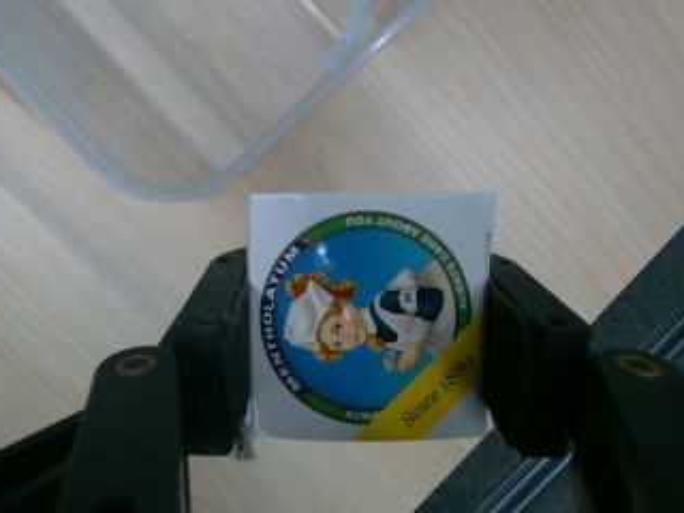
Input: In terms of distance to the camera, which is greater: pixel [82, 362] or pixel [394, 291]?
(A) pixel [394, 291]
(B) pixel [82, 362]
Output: (B) pixel [82, 362]
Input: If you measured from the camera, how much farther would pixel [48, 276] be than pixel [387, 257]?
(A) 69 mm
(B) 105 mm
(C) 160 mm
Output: (C) 160 mm
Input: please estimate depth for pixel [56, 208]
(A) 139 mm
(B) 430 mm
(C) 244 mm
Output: (C) 244 mm
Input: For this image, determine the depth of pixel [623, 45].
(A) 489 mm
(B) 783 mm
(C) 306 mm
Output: (C) 306 mm
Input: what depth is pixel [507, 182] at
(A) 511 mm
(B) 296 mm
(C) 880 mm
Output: (B) 296 mm
